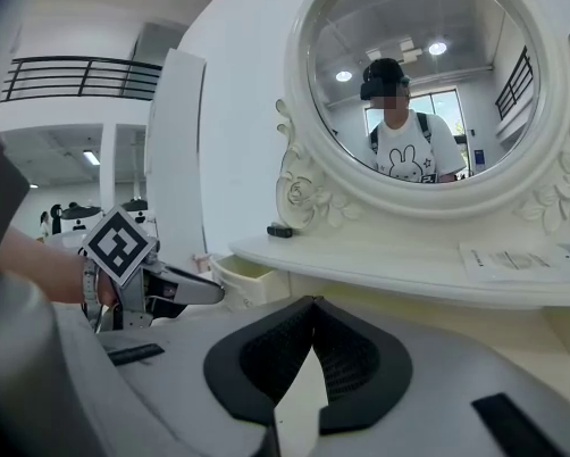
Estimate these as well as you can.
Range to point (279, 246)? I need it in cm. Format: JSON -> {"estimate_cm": 33.1}
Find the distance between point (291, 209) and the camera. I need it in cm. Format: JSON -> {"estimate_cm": 36.9}
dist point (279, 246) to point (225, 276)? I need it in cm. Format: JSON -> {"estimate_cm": 11.5}
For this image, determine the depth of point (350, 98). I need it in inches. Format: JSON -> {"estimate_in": 10.1}
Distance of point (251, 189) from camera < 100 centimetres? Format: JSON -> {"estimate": true}
